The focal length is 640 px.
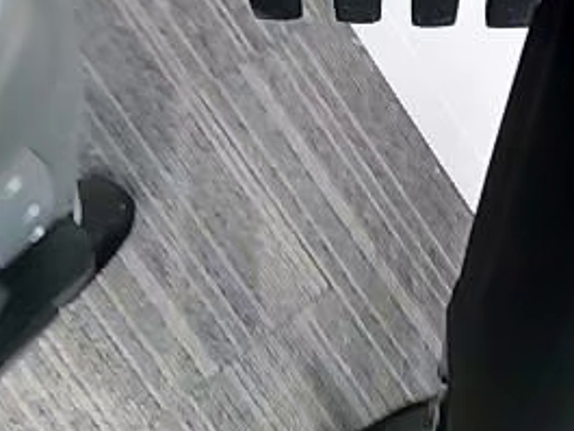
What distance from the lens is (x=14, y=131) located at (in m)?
0.20

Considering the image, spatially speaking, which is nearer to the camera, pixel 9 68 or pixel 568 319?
pixel 568 319

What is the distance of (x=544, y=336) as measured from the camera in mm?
52

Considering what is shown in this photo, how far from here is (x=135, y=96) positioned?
1.854 ft

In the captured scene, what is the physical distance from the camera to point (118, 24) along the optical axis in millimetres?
562

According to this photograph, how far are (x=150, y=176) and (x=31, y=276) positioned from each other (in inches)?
12.59

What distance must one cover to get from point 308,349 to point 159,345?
0.12 m

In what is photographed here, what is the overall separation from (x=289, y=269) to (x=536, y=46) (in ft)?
1.76

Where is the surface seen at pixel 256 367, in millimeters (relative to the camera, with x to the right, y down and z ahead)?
(-22, 125, 583)

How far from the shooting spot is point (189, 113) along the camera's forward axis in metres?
0.57

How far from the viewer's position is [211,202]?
575 millimetres

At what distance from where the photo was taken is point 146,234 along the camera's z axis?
57.0 cm

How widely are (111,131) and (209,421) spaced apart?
252 mm

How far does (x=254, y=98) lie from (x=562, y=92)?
0.54 m

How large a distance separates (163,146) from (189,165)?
27 mm

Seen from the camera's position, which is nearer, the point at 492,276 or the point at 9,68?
the point at 492,276

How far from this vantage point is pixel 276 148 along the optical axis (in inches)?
22.81

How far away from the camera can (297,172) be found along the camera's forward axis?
582 mm

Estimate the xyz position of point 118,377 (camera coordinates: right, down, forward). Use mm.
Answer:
(-130, 126, 572)

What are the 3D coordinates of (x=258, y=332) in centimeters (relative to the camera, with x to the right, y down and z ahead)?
(-2.1, 9.7, 58.2)
